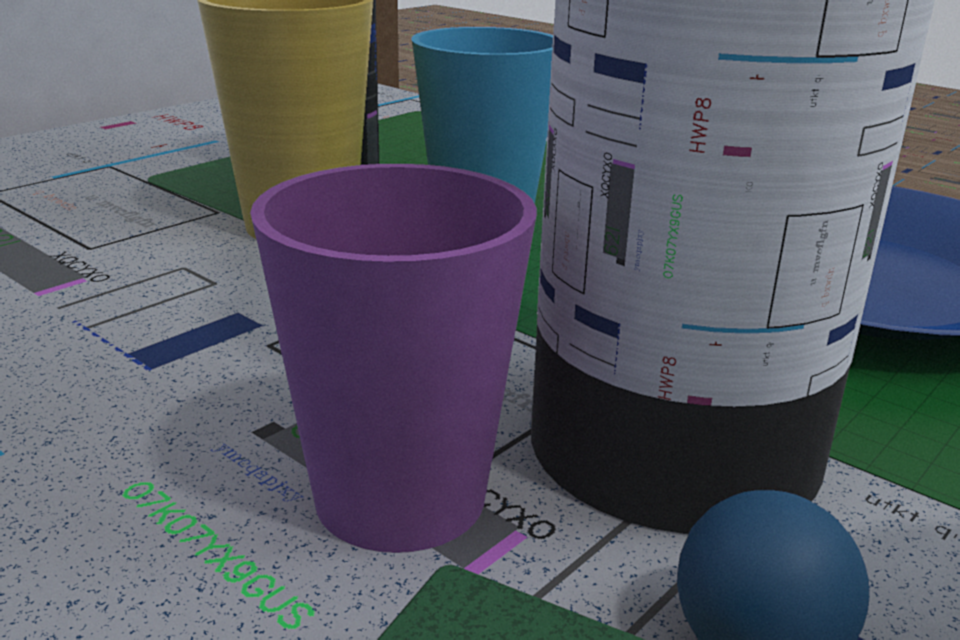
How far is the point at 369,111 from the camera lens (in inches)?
18.56

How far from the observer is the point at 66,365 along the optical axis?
320 millimetres

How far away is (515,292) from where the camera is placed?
0.217 meters

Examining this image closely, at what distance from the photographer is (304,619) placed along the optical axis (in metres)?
0.218

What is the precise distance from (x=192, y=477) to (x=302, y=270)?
97 millimetres

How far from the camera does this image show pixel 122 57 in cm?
69.2

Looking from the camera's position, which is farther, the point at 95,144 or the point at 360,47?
the point at 95,144

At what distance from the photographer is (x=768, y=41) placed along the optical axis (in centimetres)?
19.1

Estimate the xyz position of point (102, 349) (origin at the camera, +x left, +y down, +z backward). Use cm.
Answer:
(13.3, 1.0, -33.1)

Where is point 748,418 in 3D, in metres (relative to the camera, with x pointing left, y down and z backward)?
(-0.066, 0.024, -0.232)

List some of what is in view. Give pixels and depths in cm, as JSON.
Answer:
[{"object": "ball", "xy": [772, 572], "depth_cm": 18.6}]

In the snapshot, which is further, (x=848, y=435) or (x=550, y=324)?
(x=848, y=435)

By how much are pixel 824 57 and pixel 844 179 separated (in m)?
0.029

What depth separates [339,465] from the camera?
22.7cm

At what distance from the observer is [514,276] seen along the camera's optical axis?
213 mm

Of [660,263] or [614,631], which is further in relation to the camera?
[660,263]

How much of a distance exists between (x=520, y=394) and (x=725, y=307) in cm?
10.6

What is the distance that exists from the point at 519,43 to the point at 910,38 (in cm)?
27.4
